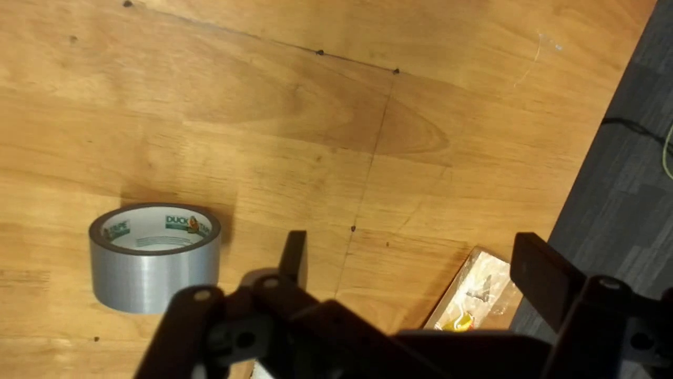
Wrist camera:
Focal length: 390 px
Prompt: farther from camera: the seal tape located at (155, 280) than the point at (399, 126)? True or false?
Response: false

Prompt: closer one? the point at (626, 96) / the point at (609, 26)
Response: the point at (609, 26)

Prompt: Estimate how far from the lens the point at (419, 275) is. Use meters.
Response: 0.421 meters

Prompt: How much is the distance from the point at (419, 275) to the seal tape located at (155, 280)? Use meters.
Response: 0.268 meters

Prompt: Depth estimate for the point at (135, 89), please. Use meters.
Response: 0.300 meters

